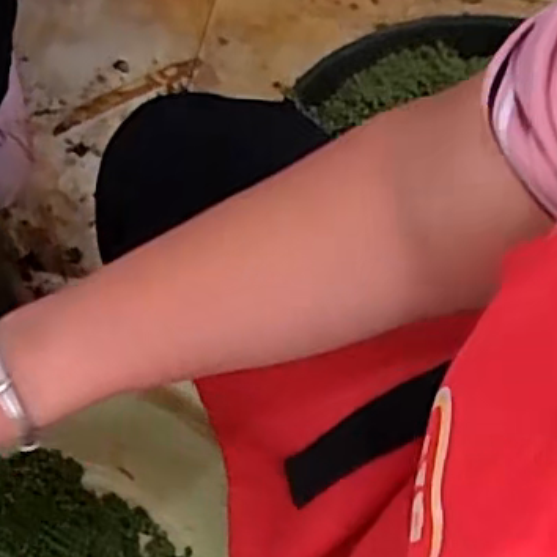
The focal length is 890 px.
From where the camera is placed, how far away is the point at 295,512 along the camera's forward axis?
52.1 centimetres

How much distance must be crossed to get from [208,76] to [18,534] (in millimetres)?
771

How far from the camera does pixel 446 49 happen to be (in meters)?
1.05

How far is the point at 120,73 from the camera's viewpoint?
3.982 ft

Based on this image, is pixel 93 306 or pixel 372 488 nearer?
pixel 93 306

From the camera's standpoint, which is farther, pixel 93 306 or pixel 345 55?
pixel 345 55

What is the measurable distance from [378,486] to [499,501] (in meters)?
0.25

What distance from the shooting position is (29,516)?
65.1 centimetres

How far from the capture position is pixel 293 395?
1.774 feet

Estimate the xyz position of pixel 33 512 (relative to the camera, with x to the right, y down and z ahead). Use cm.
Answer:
(-18.7, 17.9, 65.4)

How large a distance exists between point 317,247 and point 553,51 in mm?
127

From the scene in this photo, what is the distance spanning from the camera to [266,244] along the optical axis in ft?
1.26

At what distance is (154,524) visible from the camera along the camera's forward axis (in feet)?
2.21

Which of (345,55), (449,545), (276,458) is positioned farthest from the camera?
(345,55)

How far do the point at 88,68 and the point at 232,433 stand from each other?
78.8cm

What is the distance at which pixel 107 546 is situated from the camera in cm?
65.2

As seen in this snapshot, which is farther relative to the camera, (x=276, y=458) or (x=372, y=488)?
(x=276, y=458)

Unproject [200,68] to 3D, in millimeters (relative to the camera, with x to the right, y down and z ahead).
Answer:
(-112, -294, 1242)

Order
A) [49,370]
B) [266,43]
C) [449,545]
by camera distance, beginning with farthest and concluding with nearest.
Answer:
[266,43] > [49,370] > [449,545]

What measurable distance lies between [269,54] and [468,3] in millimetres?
323

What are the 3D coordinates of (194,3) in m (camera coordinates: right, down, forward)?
(-0.130, -0.416, 1.344)

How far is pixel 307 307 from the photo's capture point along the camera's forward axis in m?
0.40

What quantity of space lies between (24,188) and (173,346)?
748 millimetres
